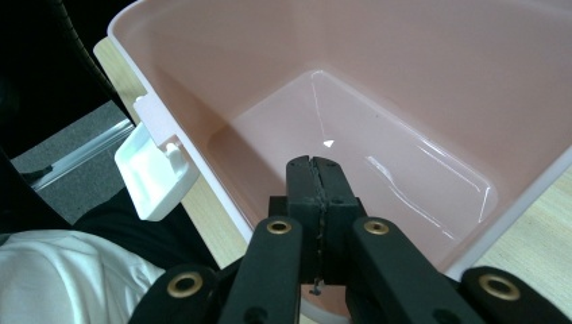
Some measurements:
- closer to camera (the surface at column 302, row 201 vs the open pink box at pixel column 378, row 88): the surface at column 302, row 201
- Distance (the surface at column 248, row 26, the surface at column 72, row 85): 1113 millimetres
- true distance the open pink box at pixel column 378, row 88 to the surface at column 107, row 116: 1335 millimetres
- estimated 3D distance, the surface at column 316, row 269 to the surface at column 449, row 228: 149 millimetres
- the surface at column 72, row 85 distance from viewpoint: 1048 millimetres
